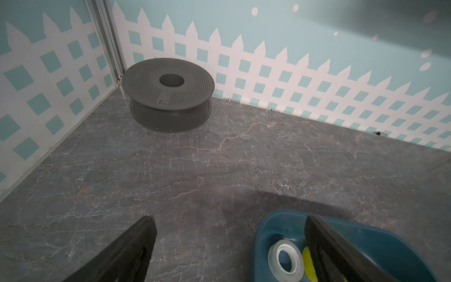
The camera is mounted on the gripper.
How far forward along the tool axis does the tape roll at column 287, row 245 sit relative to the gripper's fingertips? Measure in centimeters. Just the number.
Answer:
8.2
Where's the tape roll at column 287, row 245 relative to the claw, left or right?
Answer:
right
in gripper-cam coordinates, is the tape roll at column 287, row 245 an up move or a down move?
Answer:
down
